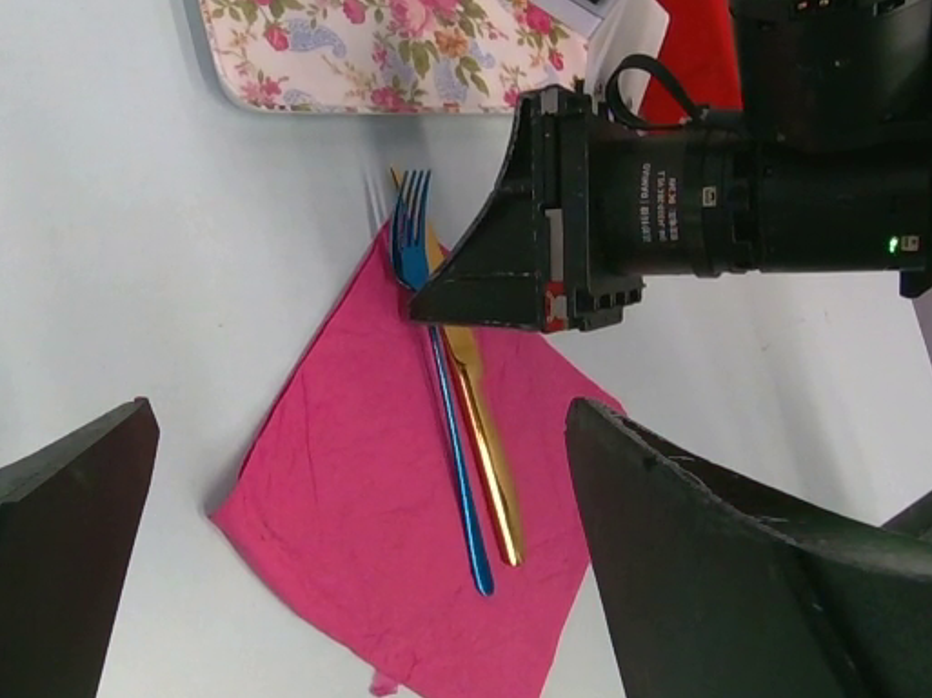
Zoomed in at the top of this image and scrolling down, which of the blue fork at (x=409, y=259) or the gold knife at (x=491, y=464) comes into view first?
the blue fork
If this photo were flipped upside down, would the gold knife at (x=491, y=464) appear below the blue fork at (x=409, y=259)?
no
